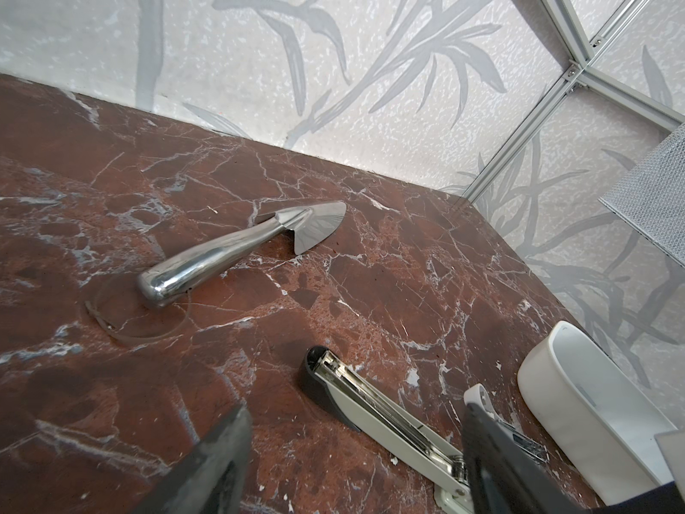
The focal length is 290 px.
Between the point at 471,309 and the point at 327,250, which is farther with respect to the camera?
the point at 471,309

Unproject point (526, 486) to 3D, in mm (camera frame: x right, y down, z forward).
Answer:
(39, 45, 59)

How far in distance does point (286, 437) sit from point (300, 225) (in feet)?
0.617

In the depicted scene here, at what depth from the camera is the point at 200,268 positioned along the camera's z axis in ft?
0.723

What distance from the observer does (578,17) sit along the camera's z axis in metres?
0.537

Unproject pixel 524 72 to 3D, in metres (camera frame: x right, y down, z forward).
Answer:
(0.413, -0.390, 0.630)

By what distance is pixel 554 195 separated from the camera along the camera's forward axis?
0.714 m

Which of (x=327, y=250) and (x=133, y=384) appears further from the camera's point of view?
(x=327, y=250)

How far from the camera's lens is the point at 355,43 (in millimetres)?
443

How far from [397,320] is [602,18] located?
795 millimetres

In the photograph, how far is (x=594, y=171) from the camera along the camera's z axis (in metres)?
0.652

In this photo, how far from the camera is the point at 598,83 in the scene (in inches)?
24.68

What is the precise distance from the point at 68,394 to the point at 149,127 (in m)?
0.283

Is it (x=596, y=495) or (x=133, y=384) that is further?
(x=596, y=495)

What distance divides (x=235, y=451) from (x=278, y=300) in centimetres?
18.5

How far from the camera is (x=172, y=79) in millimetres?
379

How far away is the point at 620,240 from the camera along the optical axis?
61.6cm

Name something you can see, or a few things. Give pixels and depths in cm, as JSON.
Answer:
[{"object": "steel trowel", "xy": [235, 249], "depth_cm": 24.7}]
